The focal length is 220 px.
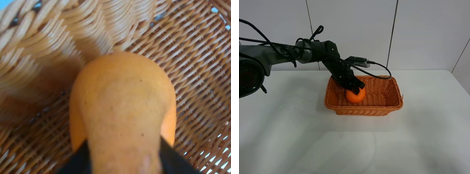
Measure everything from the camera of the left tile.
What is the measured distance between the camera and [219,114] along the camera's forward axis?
18.8 cm

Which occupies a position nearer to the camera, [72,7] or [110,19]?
[72,7]

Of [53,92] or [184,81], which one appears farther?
[184,81]

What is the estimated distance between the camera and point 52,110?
0.157 metres

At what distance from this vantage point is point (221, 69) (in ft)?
0.616

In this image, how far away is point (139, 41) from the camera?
0.171 metres

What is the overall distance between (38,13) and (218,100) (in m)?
0.161

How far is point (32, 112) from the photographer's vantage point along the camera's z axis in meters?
0.148

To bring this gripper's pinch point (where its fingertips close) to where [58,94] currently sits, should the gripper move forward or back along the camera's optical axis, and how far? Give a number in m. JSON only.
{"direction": "forward", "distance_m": 0.030}

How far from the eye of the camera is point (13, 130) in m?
0.151

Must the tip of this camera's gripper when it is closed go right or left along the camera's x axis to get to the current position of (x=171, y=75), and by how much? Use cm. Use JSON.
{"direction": "right", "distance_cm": 4.0}

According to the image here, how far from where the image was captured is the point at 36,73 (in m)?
0.115

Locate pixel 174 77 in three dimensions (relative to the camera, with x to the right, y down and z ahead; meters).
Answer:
(0.046, -0.008, 0.177)

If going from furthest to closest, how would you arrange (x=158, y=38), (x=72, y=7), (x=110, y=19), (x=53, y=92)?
(x=158, y=38), (x=53, y=92), (x=110, y=19), (x=72, y=7)

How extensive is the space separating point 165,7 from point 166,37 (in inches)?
0.88

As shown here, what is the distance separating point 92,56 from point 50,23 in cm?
5.1

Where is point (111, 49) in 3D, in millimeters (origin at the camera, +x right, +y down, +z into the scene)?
(-5, -27, 154)

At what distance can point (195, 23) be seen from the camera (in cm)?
18.1

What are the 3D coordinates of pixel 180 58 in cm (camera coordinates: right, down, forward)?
(5.1, -2.4, 17.7)

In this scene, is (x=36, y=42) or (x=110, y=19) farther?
(x=110, y=19)

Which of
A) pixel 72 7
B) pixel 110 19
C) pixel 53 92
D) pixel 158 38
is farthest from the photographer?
pixel 158 38

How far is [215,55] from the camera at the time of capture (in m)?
0.185

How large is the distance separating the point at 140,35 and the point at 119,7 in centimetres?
5.3

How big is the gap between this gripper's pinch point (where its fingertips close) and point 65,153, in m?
0.056

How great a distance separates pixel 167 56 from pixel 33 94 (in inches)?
4.14

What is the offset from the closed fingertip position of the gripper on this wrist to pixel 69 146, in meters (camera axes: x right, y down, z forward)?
(-0.038, 0.012, 0.036)

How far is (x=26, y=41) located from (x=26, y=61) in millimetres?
14
